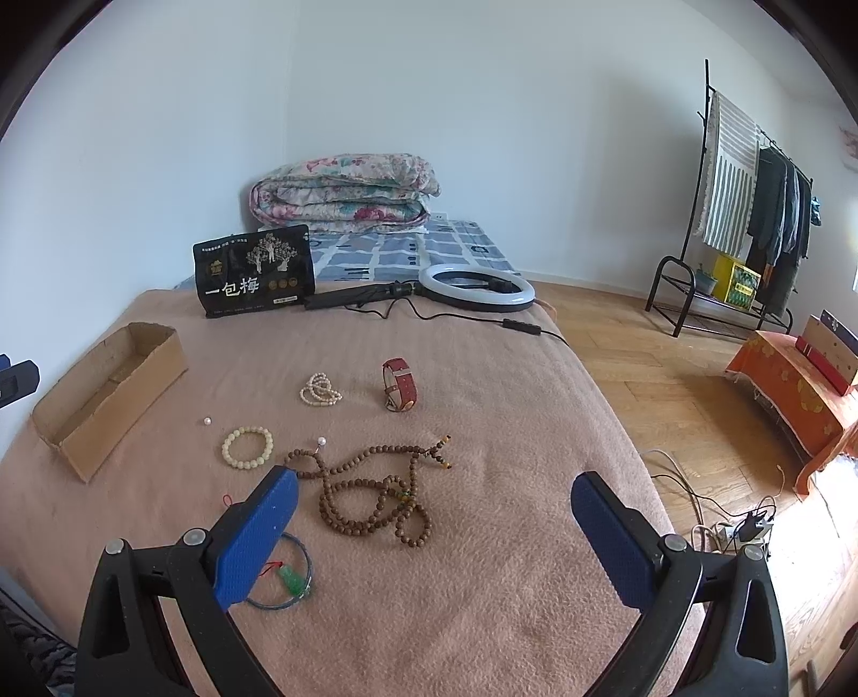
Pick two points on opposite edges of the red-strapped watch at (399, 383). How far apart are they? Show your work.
Physical size ≈ 5.8 cm
Endpoints: (397, 357), (403, 411)
Size in pixels = sqrt((403 - 397)^2 + (411 - 357)^2) = 54 px
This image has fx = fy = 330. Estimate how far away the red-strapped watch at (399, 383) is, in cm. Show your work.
Distance = focal length * physical size / size in pixels = 330 * 5.8 / 54 = 35.4 cm
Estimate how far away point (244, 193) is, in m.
1.032
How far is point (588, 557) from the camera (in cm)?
22.8
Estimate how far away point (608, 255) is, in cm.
169.5
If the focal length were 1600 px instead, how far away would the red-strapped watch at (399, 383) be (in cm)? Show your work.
Distance = focal length * physical size / size in pixels = 1600 * 5.8 / 54 = 171.9 cm
